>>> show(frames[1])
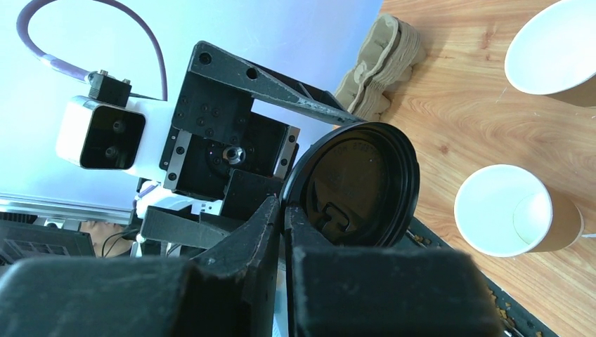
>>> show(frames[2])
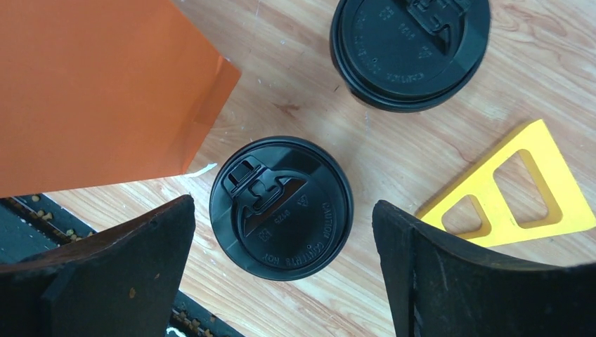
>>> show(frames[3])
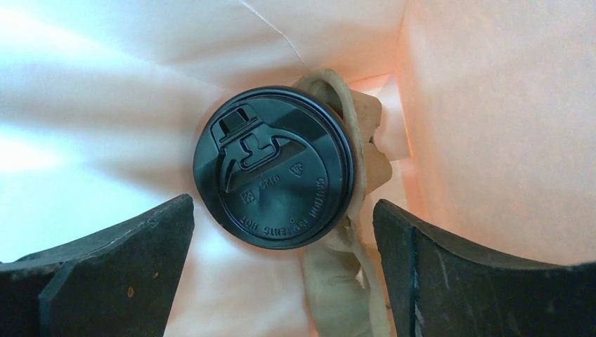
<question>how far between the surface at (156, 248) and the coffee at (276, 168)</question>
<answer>6.8 cm.</answer>
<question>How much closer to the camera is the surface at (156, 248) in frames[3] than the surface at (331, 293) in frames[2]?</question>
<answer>16.4 cm.</answer>
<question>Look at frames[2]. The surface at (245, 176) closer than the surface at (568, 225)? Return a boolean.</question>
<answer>True</answer>
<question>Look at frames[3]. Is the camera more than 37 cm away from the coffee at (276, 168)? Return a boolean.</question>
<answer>False</answer>
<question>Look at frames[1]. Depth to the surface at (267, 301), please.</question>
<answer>10.4 cm.</answer>
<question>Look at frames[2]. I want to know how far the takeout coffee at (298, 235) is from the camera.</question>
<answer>17.7 cm.</answer>
